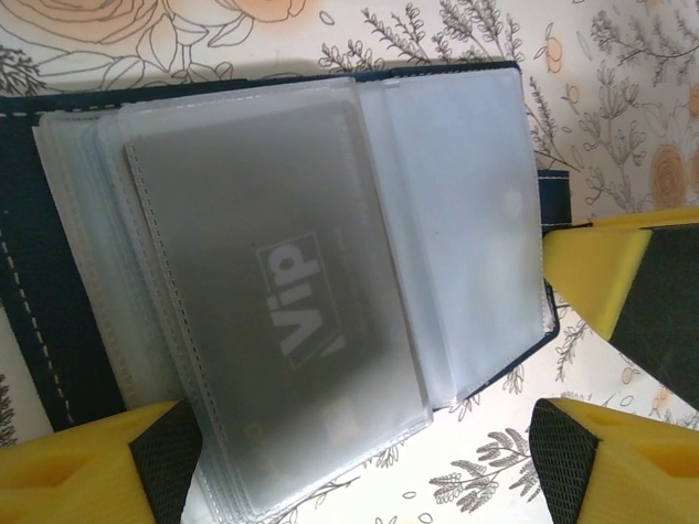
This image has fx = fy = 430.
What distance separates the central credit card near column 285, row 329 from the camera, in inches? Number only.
3.9
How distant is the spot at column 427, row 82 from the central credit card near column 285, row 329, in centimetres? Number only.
8.2
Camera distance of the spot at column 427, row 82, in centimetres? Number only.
12.5
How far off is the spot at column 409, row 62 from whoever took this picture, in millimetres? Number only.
132
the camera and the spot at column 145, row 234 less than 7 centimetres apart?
no
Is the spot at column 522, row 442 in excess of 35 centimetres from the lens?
no
